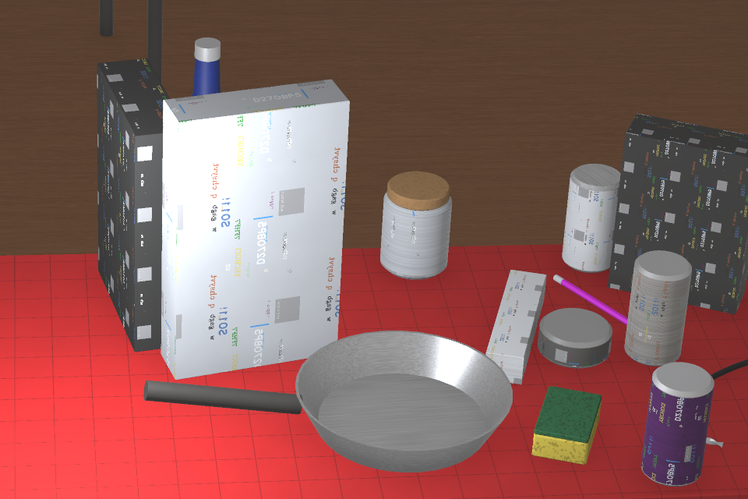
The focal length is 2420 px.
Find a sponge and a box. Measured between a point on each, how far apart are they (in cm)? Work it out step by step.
Sponge: pixel (566, 425), depth ≈ 263.0 cm
Box: pixel (516, 323), depth ≈ 280.5 cm
Offset in the image plane ≈ 11.4 cm
Depth offset = 280.5 - 263.0 = 17.5 cm
Distance = sqrt(offset in the image plane^2 + depth offset^2) = sqrt(11.4^2 + 17.5^2) = 20.9 cm
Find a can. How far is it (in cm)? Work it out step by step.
Pixel: (590, 217)
Opposite edges: (584, 271), (596, 163)
Size in pixels = sqrt((596 - 584)^2 + (271 - 163)^2) = 109 px
Physical size ≈ 13.4 cm
Distance = focal length * physical size / size in pixels = 2420 * 13.4 / 109 = 297.5 cm
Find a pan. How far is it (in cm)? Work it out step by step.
Pixel: (382, 399)
Opposite edges: (152, 401), (512, 401)
Size in pixels = 512 - 152 = 360 px
Physical size ≈ 39.4 cm
Distance = focal length * physical size / size in pixels = 2420 * 39.4 / 360 = 264.9 cm
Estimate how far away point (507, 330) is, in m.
2.789
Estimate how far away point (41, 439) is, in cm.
261.7
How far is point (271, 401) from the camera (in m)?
2.621
